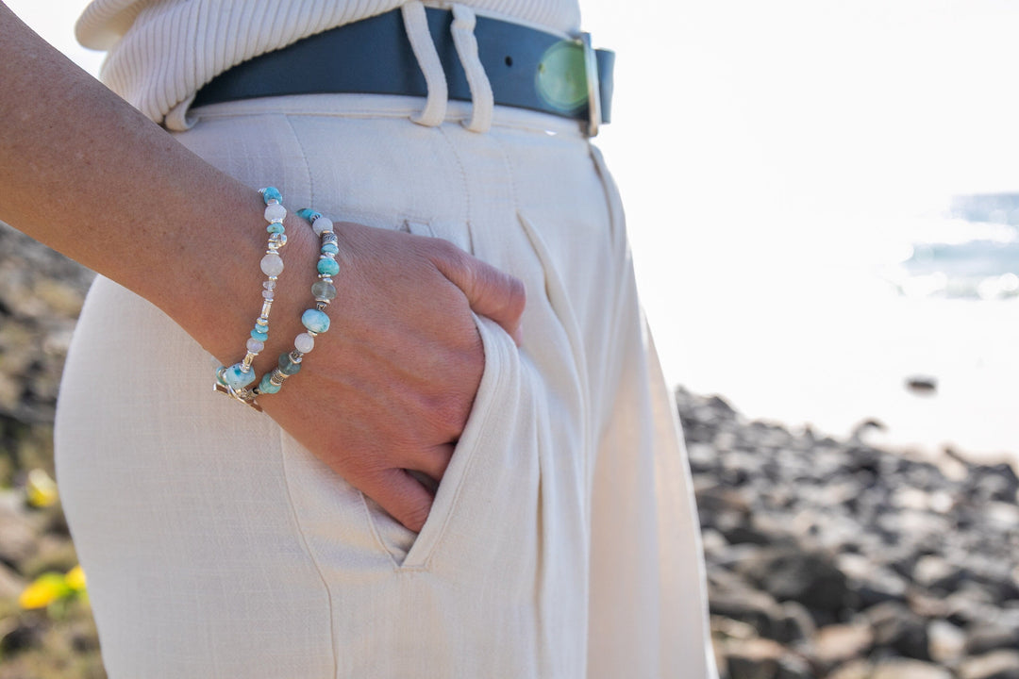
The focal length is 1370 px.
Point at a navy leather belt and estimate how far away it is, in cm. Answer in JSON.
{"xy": [397, 68], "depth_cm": 46.8}
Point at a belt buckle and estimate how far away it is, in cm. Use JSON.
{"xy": [591, 86], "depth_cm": 53.3}
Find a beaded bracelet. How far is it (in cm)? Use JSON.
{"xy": [259, 331], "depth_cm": 41.1}
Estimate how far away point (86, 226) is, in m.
0.40
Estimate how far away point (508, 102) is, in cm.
49.5
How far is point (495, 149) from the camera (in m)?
0.48
